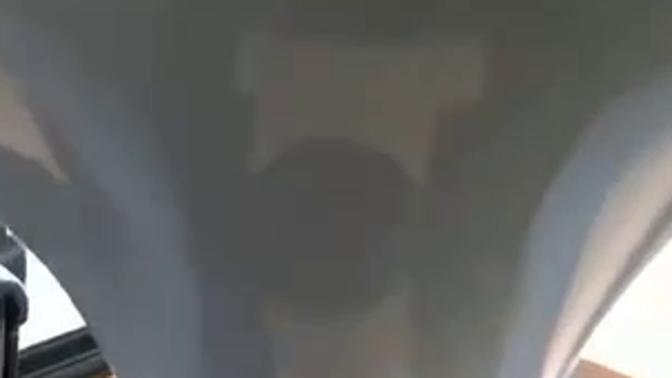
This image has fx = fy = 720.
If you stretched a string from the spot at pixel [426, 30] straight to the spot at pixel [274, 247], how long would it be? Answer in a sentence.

The spot at pixel [426, 30] and the spot at pixel [274, 247] sit about 1.7 centimetres from each other.

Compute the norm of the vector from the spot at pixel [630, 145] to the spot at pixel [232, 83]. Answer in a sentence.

distance from the spot at pixel [630, 145] to the spot at pixel [232, 83] is roughly 2.8 centimetres

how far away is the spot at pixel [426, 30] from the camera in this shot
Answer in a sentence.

The camera's distance to the spot at pixel [426, 30] comes out to 4.7 centimetres.

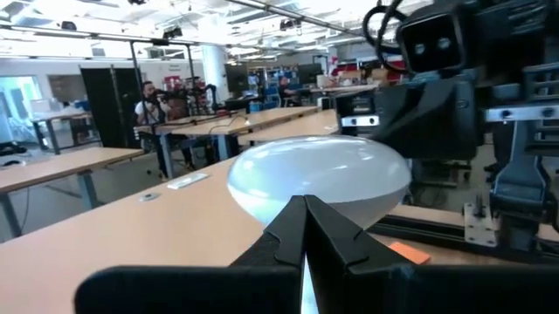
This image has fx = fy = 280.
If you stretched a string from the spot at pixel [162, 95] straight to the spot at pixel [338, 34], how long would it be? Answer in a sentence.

The spot at pixel [162, 95] and the spot at pixel [338, 34] sit about 395.4 centimetres from each other.

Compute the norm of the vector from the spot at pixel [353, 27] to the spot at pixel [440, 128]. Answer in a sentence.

distance from the spot at pixel [353, 27] to the spot at pixel [440, 128] is roughly 626.5 centimetres

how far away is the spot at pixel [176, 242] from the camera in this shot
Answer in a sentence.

The camera's distance to the spot at pixel [176, 242] comes out to 74.1 centimetres.

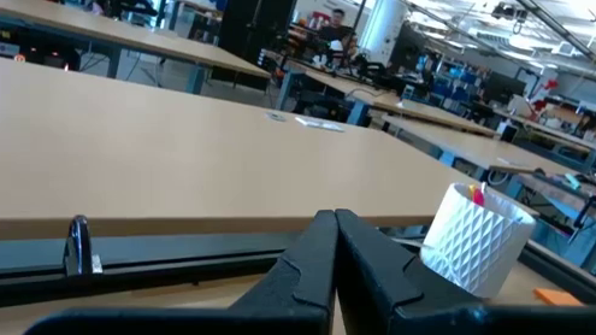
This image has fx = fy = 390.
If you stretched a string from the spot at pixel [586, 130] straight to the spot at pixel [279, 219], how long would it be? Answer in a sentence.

The spot at pixel [586, 130] and the spot at pixel [279, 219] sit about 452.3 centimetres from each other.

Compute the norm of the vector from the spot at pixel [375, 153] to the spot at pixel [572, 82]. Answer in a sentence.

distance from the spot at pixel [375, 153] to the spot at pixel [572, 82] is roughly 538.5 centimetres

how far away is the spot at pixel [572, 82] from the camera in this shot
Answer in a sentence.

The camera's distance to the spot at pixel [572, 82] comes out to 520.5 centimetres.

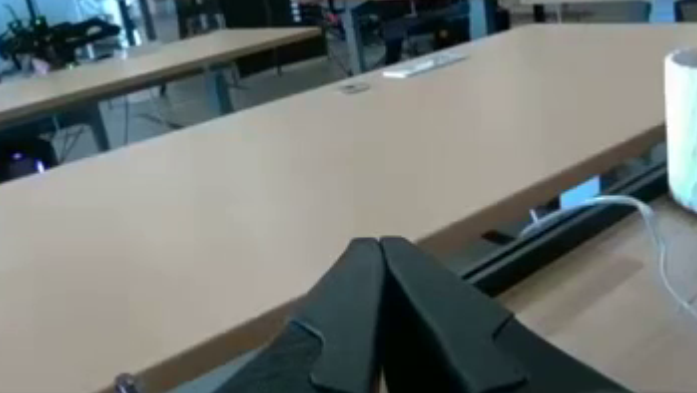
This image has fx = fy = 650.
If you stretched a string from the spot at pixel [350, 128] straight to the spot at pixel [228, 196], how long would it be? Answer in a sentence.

The spot at pixel [350, 128] and the spot at pixel [228, 196] sit about 27.8 centimetres from each other.

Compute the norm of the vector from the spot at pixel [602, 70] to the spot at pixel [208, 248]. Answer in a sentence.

distance from the spot at pixel [602, 70] to the spot at pixel [208, 248] is roughly 75.5 centimetres

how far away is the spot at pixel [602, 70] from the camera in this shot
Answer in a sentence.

The camera's distance to the spot at pixel [602, 70] comes out to 108.5 centimetres.

